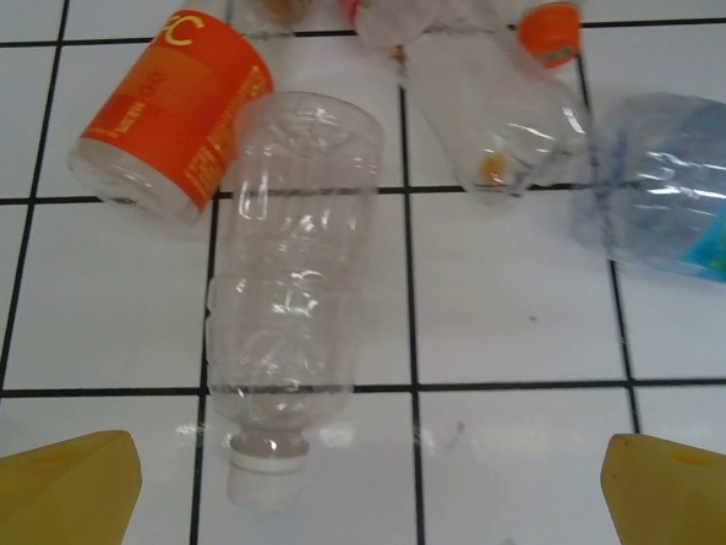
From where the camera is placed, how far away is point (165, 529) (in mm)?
210

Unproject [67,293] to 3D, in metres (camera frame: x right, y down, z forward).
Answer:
(-0.148, 0.010, 0.242)

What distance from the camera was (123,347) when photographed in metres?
0.233

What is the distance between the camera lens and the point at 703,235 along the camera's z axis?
0.182 m

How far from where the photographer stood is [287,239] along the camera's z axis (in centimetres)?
19.4

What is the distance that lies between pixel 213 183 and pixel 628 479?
0.194m

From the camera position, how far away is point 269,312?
0.193 meters

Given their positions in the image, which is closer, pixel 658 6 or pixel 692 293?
pixel 692 293

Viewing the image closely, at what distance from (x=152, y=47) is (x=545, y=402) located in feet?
0.775

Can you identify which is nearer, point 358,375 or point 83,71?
point 358,375

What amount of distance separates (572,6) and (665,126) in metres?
0.098

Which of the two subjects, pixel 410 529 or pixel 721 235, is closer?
pixel 721 235

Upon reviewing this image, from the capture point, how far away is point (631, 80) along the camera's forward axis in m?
0.265

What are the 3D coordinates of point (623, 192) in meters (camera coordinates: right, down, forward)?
(0.104, -0.032, 0.192)

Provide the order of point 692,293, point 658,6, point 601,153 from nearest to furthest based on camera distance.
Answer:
1. point 601,153
2. point 692,293
3. point 658,6

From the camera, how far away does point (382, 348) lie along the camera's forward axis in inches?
9.02

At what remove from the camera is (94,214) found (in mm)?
253

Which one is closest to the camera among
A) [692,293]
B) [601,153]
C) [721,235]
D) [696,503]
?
[696,503]

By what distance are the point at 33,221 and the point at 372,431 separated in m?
0.207

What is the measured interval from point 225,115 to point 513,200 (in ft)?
0.476

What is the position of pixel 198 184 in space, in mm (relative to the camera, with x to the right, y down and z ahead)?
(-71, -38, 209)

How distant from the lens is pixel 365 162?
0.203 m

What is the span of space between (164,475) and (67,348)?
7.9 cm
